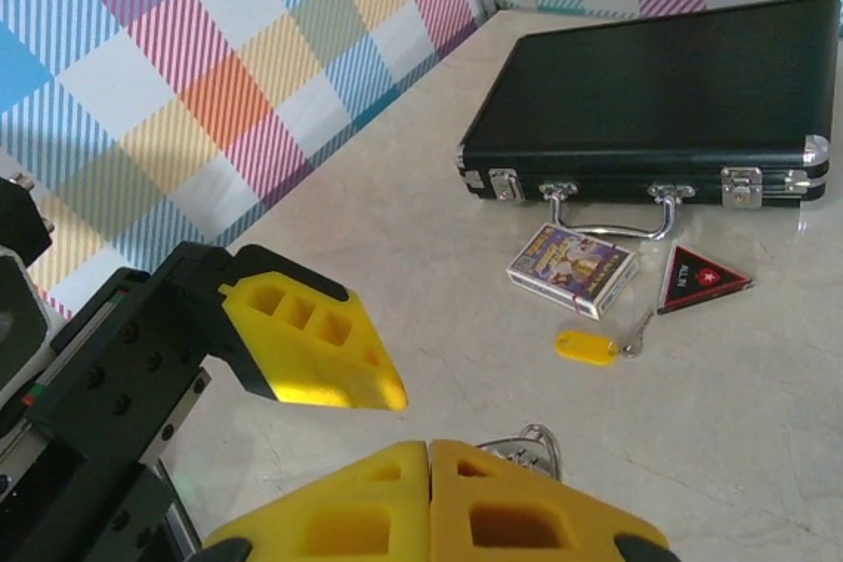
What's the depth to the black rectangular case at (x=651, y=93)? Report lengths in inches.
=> approximately 19.4 in
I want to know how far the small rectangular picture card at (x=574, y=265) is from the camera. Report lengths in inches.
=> approximately 18.3 in
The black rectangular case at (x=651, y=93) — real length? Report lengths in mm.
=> approximately 294 mm
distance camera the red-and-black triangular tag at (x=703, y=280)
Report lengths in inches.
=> approximately 16.7 in
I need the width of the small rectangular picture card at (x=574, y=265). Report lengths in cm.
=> approximately 8.9 cm
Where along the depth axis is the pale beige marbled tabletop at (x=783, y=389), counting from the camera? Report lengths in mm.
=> approximately 359 mm
